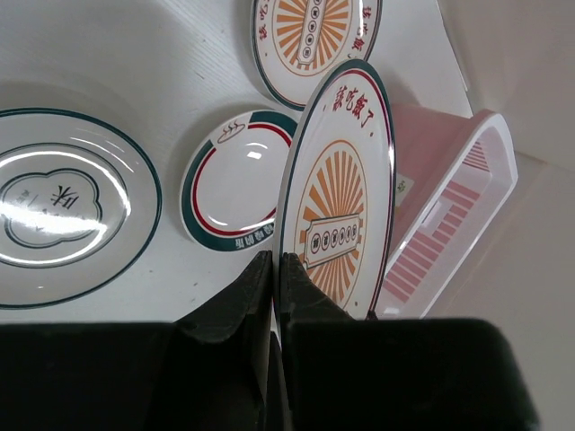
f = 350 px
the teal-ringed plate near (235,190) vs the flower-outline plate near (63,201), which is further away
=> The teal-ringed plate is the farther one.
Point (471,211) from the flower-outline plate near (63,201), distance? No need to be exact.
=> Just about 26 inches.
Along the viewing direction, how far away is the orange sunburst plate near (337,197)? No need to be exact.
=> Somewhere near 8 inches.
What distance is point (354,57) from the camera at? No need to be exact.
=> Estimated at 16 inches.
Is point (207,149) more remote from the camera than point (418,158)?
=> No.
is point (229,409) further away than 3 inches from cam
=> No.
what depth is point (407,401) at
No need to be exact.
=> Around 1 inch.
